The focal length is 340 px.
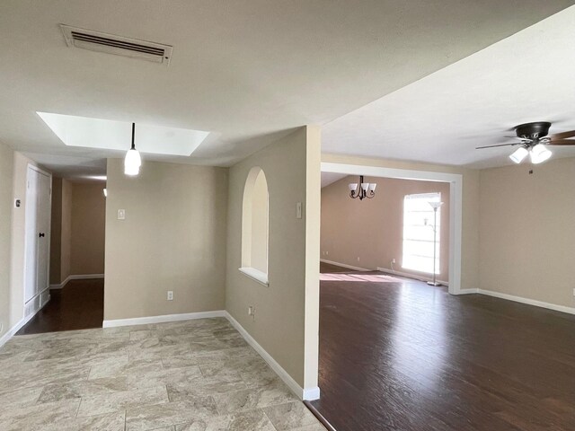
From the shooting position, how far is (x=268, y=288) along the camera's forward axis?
11.0 feet

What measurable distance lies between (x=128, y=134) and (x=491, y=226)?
6.23m

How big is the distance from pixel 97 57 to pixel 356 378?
2938 millimetres

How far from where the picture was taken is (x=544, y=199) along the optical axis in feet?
18.2

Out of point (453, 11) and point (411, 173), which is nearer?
point (453, 11)

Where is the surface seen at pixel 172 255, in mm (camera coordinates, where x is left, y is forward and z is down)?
(1577, 4656, 546)

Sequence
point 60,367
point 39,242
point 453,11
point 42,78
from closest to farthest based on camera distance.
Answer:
1. point 453,11
2. point 42,78
3. point 60,367
4. point 39,242

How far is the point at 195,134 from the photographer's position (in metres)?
3.94

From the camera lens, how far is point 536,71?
2.29 meters

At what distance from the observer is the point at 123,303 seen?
440cm

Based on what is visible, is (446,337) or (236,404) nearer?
(236,404)

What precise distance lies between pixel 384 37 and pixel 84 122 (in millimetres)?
3463

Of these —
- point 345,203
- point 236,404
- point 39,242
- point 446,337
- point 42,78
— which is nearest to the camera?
point 42,78

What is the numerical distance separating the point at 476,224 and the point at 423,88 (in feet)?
15.9

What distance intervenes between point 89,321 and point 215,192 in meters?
2.39

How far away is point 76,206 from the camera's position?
761 centimetres

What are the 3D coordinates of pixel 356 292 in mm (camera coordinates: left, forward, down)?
(-1312, 6504, 1466)

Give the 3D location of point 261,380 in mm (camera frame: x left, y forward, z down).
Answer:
(220, 2924, 1414)

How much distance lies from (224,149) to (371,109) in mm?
1553

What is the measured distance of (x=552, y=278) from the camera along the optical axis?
5414 mm

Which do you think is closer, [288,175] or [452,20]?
[452,20]

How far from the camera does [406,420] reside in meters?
2.33

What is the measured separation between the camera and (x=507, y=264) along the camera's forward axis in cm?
605
